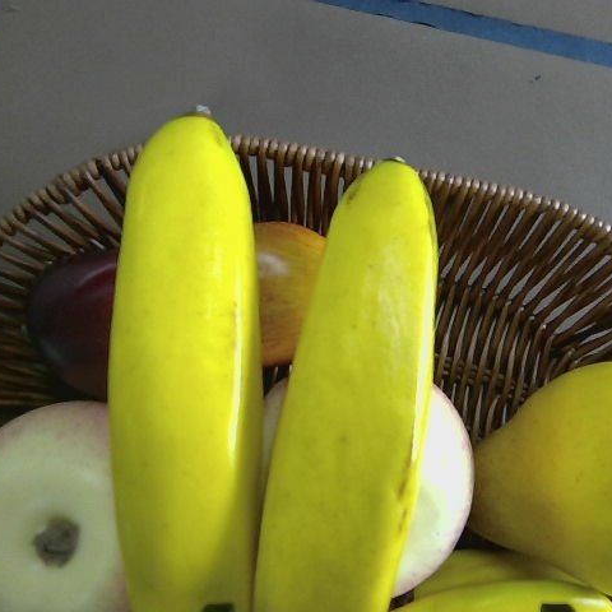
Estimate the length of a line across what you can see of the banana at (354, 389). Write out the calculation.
Physical size ≈ 3.7 cm
Endpoints: (289, 380), (429, 400)
Apparent size = √((429 − 289)² + (400 − 380)²) = 141 px
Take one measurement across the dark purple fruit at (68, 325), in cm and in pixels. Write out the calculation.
Physical size ≈ 4.3 cm
Endpoints: (64, 381), (74, 256)
Apparent size = √((74 − 64)² + (381 − 256)²) = 125 px
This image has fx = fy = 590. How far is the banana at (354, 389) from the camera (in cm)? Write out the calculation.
Depth = focal length × physical size / apparent size = 590 × 3.7 / 141 = 15.5 cm
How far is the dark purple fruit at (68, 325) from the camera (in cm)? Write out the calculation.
Depth = focal length × physical size / apparent size = 590 × 4.3 / 125 = 20.3 cm
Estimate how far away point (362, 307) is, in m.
0.154
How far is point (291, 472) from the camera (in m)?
0.147
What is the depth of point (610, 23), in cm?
25.4
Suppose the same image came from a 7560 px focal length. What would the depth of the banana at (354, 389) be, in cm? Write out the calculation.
Depth = focal length × physical size / apparent size = 7560 × 3.7 / 141 = 198.4 cm
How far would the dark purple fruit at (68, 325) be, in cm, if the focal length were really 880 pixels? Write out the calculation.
Depth = focal length × physical size / apparent size = 880 × 4.3 / 125 = 30.3 cm
